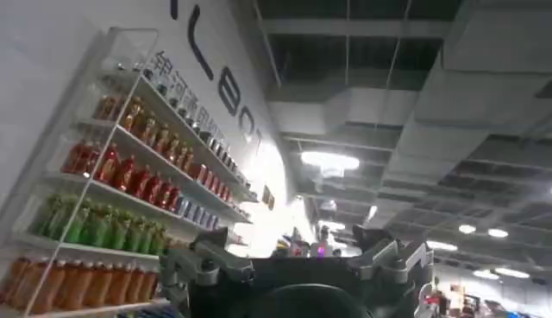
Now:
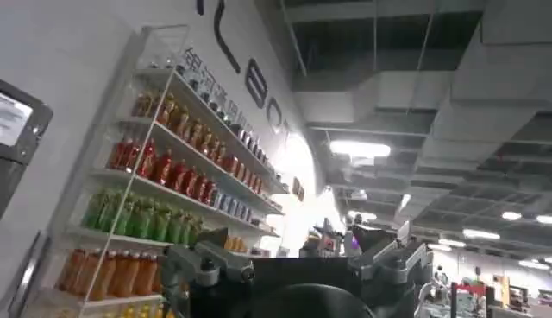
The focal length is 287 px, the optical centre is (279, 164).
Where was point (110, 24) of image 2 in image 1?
[75, 22]
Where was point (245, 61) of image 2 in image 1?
[219, 69]
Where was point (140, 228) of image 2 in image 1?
[95, 236]
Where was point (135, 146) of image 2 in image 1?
[95, 149]
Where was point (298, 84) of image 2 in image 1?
[273, 94]
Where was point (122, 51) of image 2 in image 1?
[87, 51]
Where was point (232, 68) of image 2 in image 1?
[205, 75]
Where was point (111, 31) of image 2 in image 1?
[76, 29]
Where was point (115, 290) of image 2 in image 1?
[61, 302]
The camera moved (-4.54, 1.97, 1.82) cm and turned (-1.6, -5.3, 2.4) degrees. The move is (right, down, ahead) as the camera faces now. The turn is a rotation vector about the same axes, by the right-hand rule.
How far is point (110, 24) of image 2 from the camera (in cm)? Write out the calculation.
In image 1: (75, 22)
Lens distortion: small
With the camera's turn undone = (75, 22) rotated by (1.6, 5.3, -2.4) degrees = (105, 28)
Shift in x = 105 − 110 = -5 px, too small to triangulate
Depth ≈ 172.6 cm
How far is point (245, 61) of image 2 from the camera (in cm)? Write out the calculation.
In image 1: (219, 69)
Lens distortion: small
With the camera's turn undone = (219, 69) rotated by (1.6, 5.3, -2.4) degrees = (242, 64)
Shift in x = 242 − 245 = -3 px, too small to triangulate
Depth ≈ 341.6 cm
